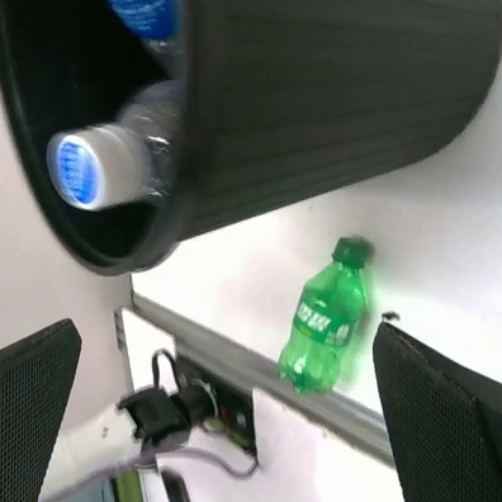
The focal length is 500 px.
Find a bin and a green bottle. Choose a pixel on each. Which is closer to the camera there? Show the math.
Bin: pixel (347, 76), depth: about 22.3 cm
Green bottle: pixel (322, 323), depth: about 45.9 cm
Comparison: 22.3 < 45.9
Answer: bin
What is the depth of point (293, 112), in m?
0.208
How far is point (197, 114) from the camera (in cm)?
17.3
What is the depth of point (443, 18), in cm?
26.6
